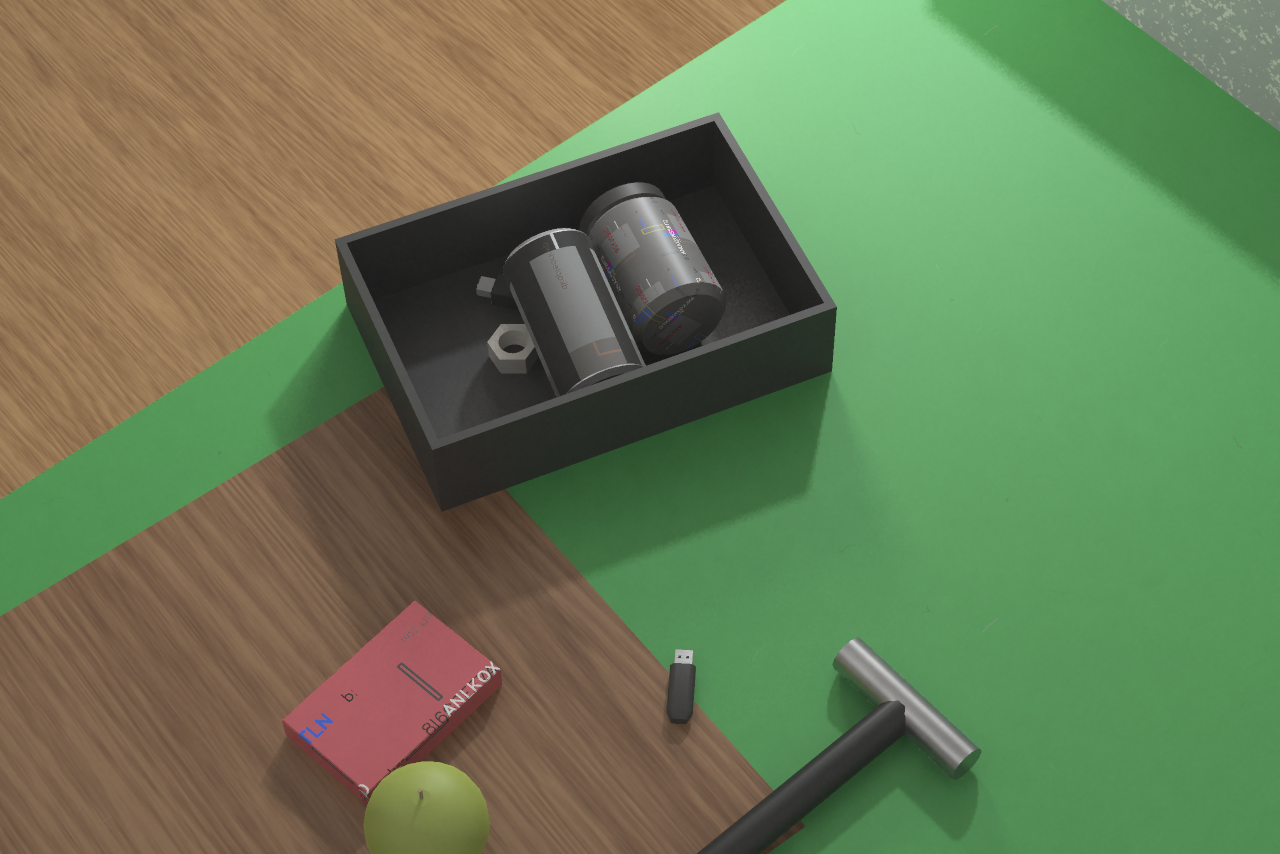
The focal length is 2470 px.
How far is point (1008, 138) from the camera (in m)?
1.90
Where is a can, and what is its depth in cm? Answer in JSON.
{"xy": [570, 310], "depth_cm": 171.5}
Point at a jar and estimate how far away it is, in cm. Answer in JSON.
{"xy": [654, 268], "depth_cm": 173.7}
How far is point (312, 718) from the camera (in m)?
1.59
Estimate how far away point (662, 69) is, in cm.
300.1
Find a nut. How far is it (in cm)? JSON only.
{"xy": [512, 359], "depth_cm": 176.3}
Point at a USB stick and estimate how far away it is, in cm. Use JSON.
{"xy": [681, 687], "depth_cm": 161.7}
